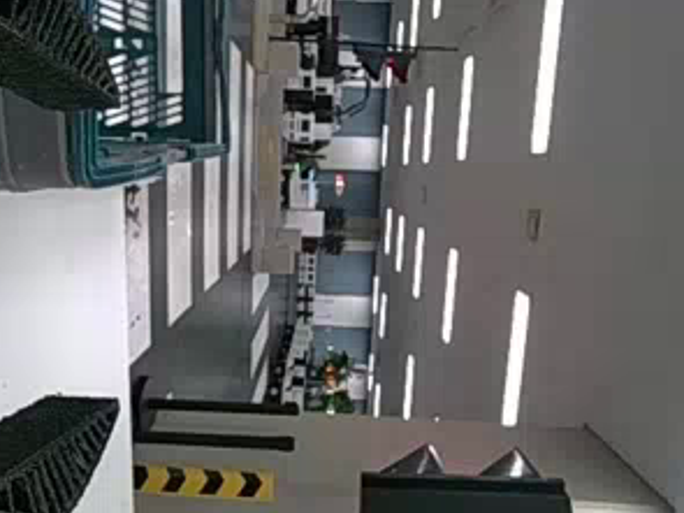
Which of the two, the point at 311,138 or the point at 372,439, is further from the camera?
the point at 311,138

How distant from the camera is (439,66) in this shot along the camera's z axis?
7684 mm

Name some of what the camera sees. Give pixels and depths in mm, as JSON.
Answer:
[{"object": "crate", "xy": [35, 140], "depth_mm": 200}]

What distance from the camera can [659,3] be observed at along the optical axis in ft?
9.029

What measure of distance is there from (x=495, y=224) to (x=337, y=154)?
6.008 metres

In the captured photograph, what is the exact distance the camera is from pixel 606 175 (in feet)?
10.411

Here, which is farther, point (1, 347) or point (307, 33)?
point (307, 33)

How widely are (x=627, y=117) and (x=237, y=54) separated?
3.650m

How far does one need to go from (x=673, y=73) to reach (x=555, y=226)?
1.410 m

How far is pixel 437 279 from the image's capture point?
751.1 centimetres

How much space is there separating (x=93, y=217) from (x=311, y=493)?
7.402 feet

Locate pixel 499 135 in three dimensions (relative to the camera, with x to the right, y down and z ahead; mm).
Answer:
(1574, -1218, 5175)

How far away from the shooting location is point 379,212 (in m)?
10.560

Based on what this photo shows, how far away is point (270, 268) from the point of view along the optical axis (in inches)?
266.05

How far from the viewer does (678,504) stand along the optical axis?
2.441 metres

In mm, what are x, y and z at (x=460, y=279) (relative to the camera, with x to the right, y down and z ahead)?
(1437, 284, 6312)

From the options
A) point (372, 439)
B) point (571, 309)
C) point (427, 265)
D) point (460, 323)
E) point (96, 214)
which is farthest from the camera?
point (427, 265)

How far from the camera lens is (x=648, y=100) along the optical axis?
280.5cm
